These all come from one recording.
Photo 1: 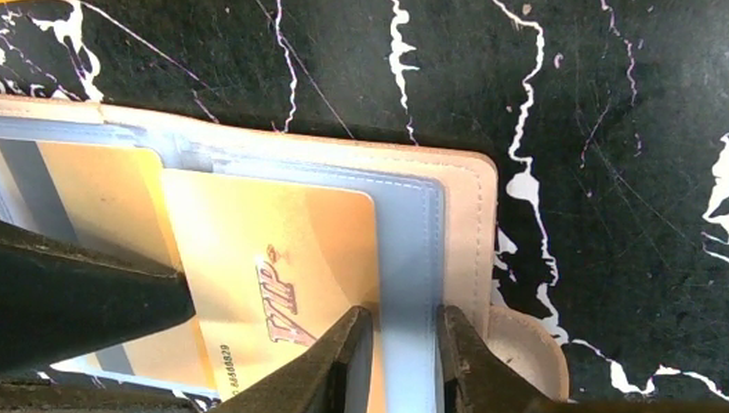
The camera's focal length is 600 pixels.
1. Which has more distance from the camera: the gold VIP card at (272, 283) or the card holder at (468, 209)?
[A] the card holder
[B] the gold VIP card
B
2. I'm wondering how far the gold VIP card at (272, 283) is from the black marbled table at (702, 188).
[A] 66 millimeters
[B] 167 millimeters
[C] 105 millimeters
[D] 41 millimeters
C
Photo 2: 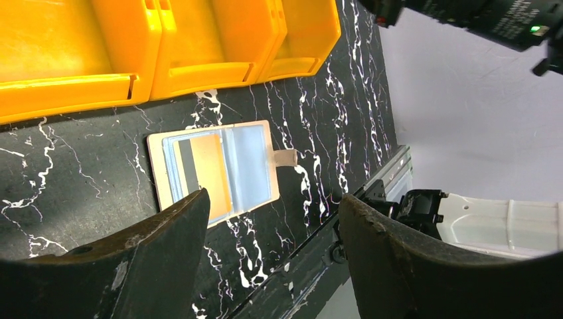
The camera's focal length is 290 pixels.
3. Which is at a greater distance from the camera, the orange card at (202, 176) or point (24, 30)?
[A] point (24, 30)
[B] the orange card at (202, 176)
B
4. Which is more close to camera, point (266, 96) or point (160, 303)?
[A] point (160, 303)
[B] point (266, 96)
A
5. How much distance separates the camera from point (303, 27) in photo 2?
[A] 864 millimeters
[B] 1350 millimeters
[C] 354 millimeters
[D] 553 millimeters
C
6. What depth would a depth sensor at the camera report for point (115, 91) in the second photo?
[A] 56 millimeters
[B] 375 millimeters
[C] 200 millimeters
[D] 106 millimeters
C
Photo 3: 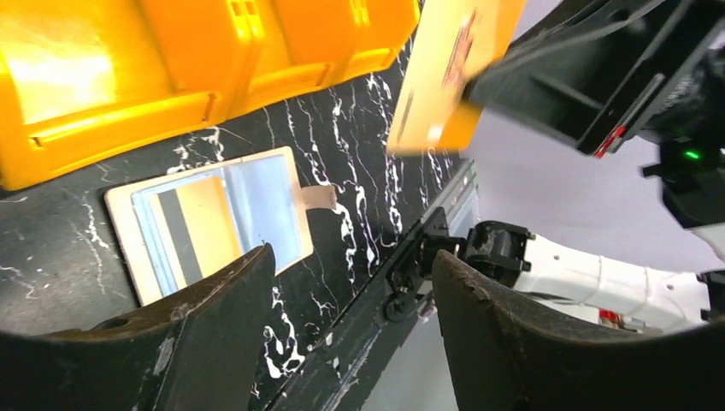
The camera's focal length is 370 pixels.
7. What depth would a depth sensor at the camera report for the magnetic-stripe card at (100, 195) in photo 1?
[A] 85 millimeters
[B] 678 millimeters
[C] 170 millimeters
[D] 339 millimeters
C
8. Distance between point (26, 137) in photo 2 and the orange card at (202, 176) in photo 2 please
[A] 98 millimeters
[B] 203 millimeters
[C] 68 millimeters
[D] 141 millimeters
D
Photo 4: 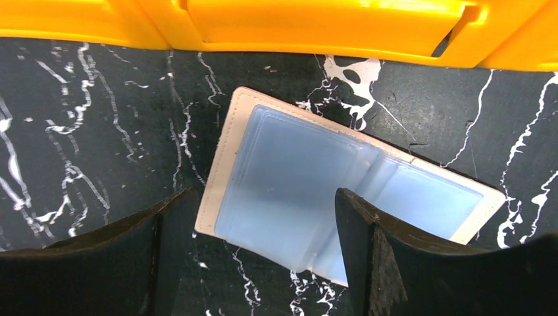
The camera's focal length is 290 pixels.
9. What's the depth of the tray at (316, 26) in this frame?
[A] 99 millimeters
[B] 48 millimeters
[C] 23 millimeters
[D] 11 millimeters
A
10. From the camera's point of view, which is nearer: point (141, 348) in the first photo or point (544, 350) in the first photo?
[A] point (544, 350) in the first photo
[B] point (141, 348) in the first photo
A
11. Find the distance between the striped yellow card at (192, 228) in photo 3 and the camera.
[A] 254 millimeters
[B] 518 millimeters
A
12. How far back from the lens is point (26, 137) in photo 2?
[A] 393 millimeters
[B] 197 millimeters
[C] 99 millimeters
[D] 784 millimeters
B
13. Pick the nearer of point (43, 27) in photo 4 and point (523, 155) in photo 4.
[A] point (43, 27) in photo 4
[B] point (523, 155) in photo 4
A
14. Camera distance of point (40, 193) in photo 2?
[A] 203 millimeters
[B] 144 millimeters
A
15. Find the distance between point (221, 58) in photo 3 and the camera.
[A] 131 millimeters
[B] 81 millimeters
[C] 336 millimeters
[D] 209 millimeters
D
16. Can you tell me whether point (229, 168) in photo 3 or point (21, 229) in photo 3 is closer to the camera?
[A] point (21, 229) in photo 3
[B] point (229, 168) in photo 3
A
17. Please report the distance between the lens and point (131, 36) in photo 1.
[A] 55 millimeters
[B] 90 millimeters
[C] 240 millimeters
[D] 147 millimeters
D
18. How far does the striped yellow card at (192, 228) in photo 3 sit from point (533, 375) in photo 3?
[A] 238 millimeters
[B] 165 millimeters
A
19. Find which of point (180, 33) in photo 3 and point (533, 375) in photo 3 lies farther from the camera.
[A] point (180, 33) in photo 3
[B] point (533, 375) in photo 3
A
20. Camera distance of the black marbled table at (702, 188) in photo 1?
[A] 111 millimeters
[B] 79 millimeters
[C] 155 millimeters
A
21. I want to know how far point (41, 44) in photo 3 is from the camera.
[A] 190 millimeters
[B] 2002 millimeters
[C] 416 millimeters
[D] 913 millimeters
A
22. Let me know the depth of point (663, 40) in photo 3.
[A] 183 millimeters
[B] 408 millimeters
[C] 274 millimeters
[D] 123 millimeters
A
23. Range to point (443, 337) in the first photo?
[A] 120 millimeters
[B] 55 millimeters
A
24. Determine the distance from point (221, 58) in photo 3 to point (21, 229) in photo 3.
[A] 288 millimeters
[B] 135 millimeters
B
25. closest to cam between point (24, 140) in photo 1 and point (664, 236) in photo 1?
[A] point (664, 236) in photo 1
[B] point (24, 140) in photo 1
A
